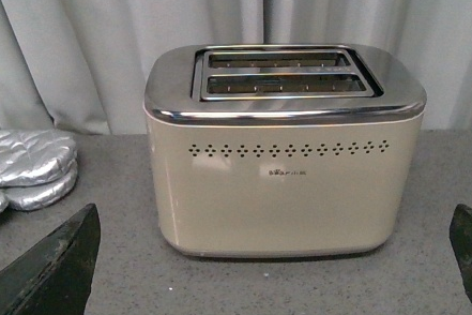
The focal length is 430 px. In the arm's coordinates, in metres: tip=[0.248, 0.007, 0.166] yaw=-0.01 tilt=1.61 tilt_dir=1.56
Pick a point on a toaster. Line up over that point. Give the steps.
Toaster: pixel (285, 148)
Going straight down, the gripper lands: below the picture
Offset right in the picture ≈ 0.032 m
Offset up in the picture ≈ 0.222 m
Picture right, in the arm's axes = (cos(yaw), sin(yaw)) = (cos(-0.01), sin(-0.01)) = (1.000, -0.010)
Picture up, in the arm's axes = (-sin(yaw), cos(yaw)) = (0.010, 1.000)
Move = offset right * picture right + offset up * picture up = 0.032 * (1.000, -0.010) + 0.222 * (0.010, 1.000) = (0.034, 0.222) m
Goal = tip + move = (0.248, 0.007) + (0.034, 0.222) = (0.282, 0.229) m
Length of the move = sqrt(0.034^2 + 0.222^2) = 0.225 m
Lined up before moving (within 0.02 m)? 0.225 >= 0.02, so no
